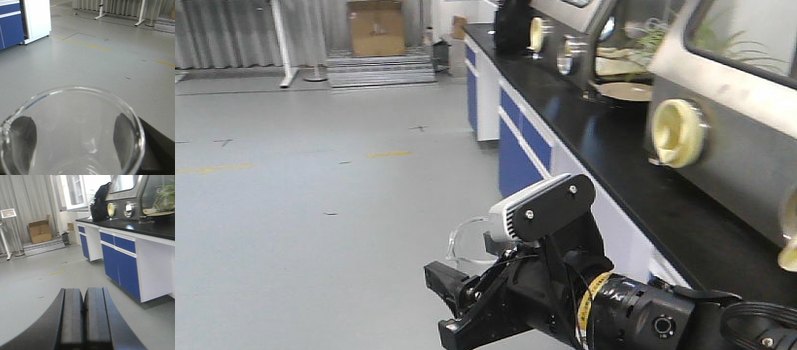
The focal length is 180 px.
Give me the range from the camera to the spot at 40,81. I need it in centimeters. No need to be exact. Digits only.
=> 204
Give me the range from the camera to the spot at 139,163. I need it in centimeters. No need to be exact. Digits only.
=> 9
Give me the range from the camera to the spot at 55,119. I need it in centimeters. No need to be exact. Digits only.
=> 13
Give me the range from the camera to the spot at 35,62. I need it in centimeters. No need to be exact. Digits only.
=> 242
